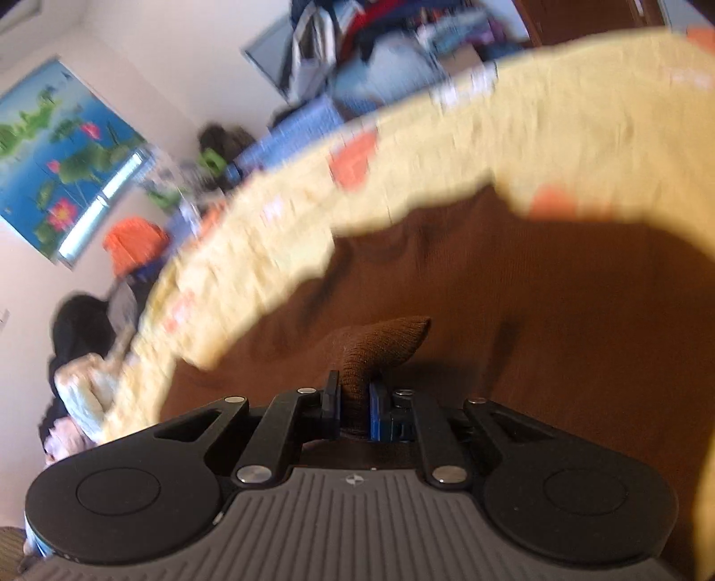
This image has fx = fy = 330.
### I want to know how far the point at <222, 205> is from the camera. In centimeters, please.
Maybe 74.4cm.

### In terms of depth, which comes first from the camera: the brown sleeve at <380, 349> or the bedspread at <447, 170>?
I'd say the brown sleeve.

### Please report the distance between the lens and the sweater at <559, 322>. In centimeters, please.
14.8cm.

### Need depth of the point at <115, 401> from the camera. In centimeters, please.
Estimated at 54.5cm.

